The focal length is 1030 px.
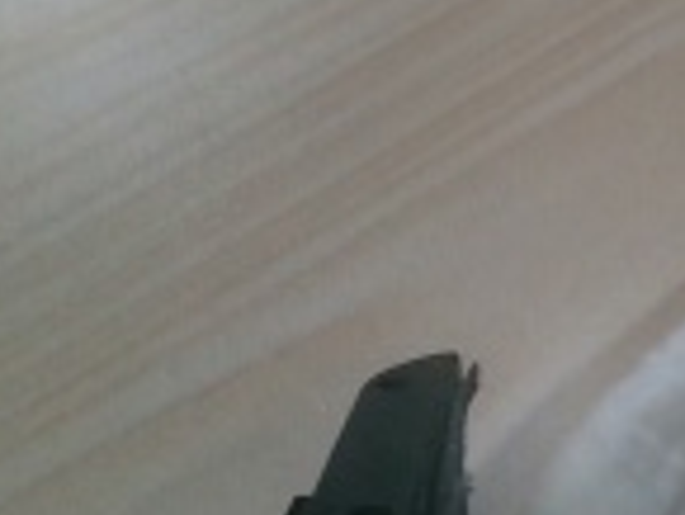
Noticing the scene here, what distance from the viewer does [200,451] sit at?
0.405 feet

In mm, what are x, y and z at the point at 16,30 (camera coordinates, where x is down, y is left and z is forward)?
(-32, 46, 164)

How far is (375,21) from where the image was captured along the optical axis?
0.538 ft

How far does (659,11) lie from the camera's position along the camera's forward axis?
0.164 m

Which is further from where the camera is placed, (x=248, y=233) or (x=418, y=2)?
(x=418, y=2)

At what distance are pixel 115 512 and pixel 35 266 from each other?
37 millimetres

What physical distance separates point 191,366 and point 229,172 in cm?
3.1

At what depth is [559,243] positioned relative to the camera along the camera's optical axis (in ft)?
0.455

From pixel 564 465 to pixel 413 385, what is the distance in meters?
0.037

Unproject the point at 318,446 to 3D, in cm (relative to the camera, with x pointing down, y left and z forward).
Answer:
(2.3, 0.3, 12.3)

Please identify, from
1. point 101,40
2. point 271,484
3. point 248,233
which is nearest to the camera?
point 271,484

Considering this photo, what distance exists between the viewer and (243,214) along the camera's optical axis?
14.3cm

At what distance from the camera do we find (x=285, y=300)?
0.135 metres

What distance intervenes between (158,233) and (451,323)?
41mm

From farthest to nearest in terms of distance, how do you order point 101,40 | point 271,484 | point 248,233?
point 101,40 → point 248,233 → point 271,484

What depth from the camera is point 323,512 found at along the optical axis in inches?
2.93

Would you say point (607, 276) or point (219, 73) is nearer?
point (607, 276)

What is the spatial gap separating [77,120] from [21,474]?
0.053 meters

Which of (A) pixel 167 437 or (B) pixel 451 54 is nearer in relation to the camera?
(A) pixel 167 437

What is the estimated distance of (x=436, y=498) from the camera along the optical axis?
7.9 centimetres

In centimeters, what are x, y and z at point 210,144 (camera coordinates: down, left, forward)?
(-1.5, 1.8, 15.1)

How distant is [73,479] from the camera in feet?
0.401

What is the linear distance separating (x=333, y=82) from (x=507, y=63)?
27 millimetres
